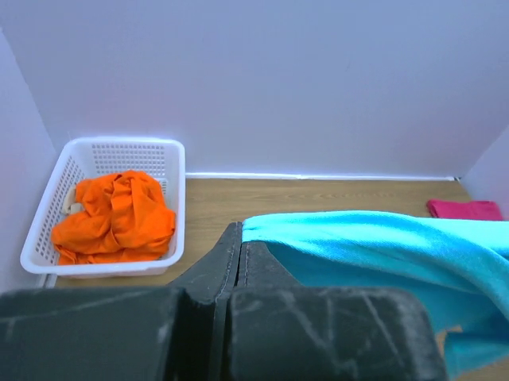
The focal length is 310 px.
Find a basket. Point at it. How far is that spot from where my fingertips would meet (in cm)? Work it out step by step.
Where the fingertips would meet: pixel (244, 229), depth ≈ 14.9 cm
Basket: pixel (87, 158), depth ≈ 73.9 cm
Forward = object depth − fingertip depth = 73.9 − 14.9 = 59.0 cm
Right of the fingertips ≈ -39.8 cm
Down from the fingertips ≈ -10.4 cm
Distance = √(forward² + right² + down²) = √(59.0² + (-39.8)² + (-10.4)²) = 71.9 cm
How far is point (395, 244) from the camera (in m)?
0.127
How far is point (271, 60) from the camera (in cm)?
64.0
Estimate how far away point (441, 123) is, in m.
0.830
